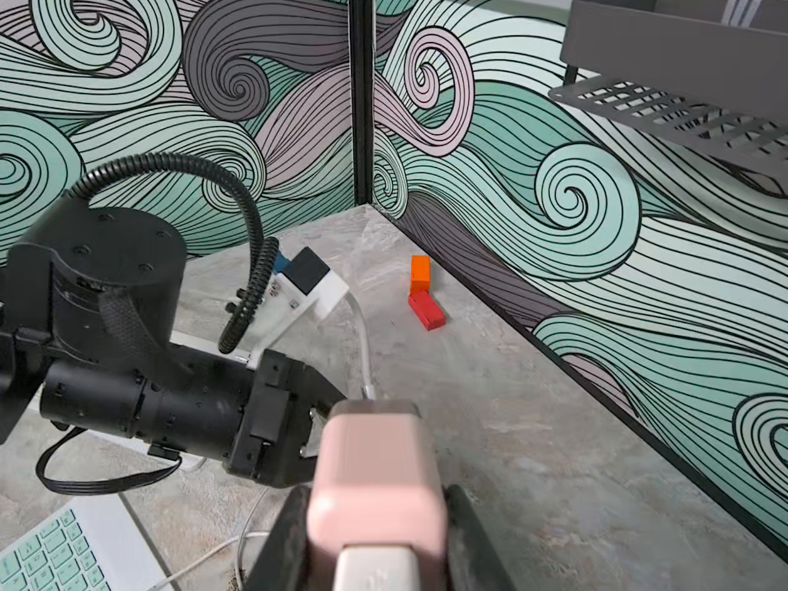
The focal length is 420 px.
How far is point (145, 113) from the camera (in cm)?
63.7
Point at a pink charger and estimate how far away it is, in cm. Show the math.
Pixel: (378, 488)
Opposite edges: (307, 525), (447, 525)
Apparent size = 447 - 307 = 140 px
True size: about 2.6 cm
Depth = focal length * true size / apparent size = 420 * 2.6 / 140 = 7.8 cm
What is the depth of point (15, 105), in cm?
55.2
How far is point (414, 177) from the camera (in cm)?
75.4
